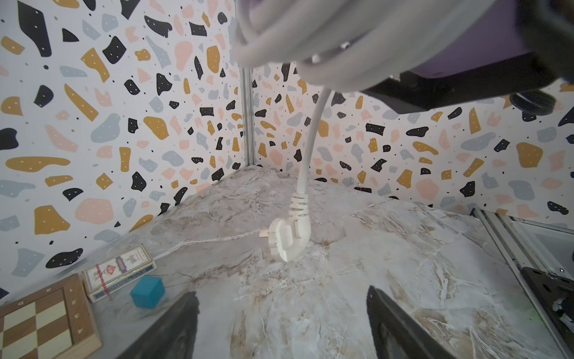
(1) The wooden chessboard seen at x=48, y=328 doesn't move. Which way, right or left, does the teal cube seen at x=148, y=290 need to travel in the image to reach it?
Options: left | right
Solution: left
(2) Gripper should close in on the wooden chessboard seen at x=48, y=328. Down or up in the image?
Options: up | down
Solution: down
